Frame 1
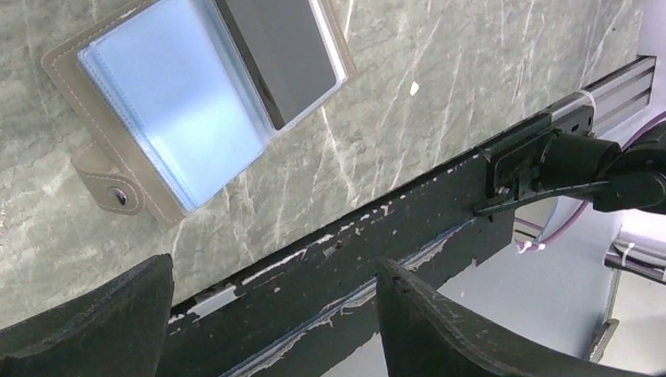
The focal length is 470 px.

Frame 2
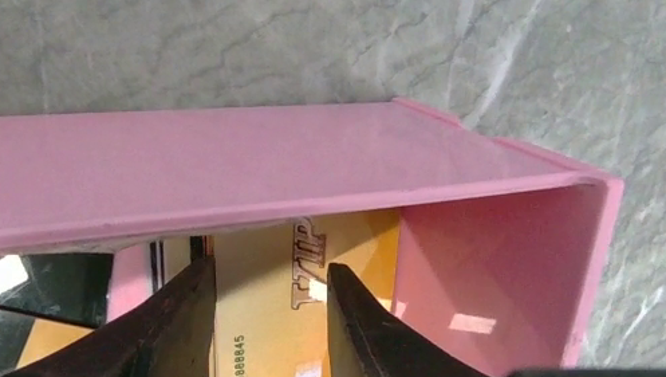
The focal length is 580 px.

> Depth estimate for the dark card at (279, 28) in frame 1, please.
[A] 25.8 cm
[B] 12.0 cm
[A]
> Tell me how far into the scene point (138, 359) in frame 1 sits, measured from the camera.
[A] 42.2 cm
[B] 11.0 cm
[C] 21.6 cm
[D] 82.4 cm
[B]
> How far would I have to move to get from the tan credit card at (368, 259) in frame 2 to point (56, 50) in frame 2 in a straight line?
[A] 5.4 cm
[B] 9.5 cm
[B]
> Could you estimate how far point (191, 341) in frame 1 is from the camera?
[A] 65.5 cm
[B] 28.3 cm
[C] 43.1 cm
[B]
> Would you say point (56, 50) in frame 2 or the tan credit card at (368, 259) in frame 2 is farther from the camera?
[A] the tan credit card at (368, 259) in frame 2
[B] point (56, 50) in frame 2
[A]
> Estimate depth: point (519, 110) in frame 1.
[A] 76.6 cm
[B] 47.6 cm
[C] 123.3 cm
[B]
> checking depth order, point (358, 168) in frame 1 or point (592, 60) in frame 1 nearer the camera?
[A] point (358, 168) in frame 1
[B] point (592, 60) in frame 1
[A]
